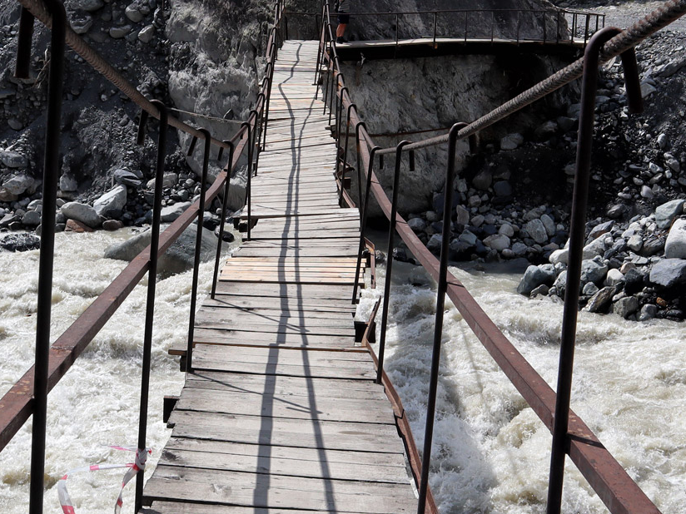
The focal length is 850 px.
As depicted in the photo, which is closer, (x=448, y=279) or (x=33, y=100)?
(x=448, y=279)

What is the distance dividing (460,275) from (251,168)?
4.48 metres

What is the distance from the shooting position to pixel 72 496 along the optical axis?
586 centimetres

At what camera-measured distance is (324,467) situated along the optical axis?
346 cm

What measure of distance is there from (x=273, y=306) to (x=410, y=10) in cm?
1469

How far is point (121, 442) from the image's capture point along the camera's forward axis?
260 inches

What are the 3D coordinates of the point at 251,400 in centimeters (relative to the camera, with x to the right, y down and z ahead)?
(-43, 65, 394)

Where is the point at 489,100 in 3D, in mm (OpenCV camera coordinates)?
(2670, -2923, 15670)

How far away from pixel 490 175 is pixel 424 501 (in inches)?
475

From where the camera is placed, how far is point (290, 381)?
4.18 meters

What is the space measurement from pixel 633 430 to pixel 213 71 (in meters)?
12.1

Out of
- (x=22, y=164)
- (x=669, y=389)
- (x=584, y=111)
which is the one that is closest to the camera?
(x=584, y=111)

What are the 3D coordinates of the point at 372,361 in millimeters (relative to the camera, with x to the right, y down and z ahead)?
(142, 525, 4406)

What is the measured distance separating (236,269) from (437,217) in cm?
870

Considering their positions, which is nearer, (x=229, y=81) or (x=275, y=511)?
(x=275, y=511)

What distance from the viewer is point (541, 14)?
1942cm

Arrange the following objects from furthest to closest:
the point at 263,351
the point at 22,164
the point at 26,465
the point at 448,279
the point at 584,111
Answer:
the point at 22,164
the point at 26,465
the point at 263,351
the point at 448,279
the point at 584,111

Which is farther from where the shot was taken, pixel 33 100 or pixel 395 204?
pixel 33 100

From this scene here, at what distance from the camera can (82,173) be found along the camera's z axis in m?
15.2

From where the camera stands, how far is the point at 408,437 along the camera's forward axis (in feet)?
12.0

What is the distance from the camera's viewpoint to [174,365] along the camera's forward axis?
784 centimetres

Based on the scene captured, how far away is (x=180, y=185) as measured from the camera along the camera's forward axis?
1515 cm

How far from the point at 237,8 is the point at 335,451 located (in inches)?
607
